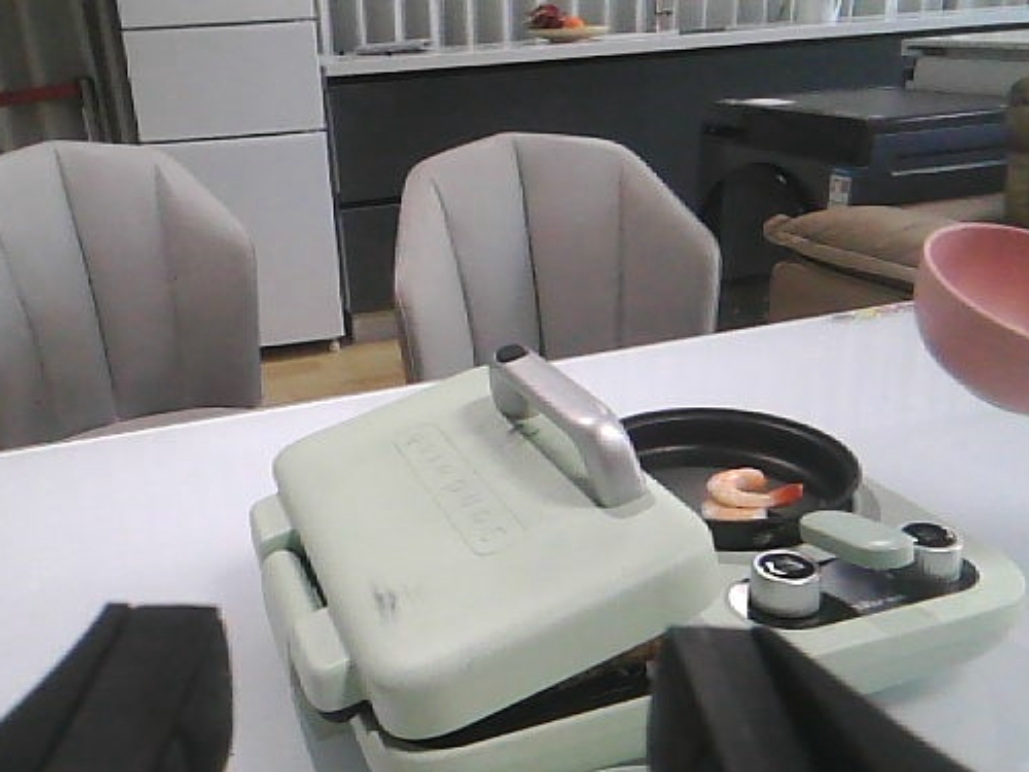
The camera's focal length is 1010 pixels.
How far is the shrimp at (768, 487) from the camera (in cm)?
57.4
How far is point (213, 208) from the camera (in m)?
1.70
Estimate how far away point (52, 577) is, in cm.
68.6
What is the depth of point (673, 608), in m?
0.43
